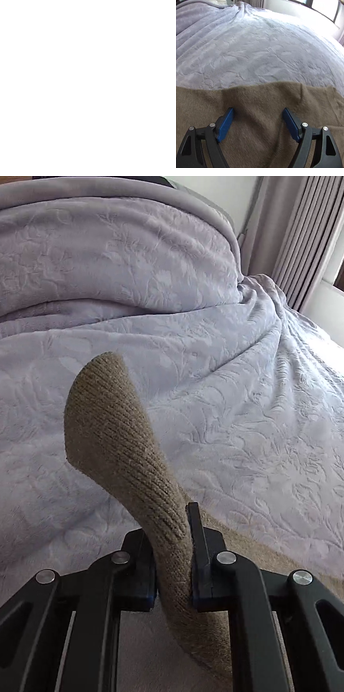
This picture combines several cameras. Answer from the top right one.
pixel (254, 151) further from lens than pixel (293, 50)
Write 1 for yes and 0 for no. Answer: 0
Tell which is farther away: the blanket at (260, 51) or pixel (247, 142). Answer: The blanket at (260, 51)
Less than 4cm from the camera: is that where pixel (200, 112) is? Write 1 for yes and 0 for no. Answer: 0
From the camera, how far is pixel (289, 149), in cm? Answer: 7.8cm
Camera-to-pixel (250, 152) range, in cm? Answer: 7.5cm
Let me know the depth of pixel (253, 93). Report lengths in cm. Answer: 11.6cm
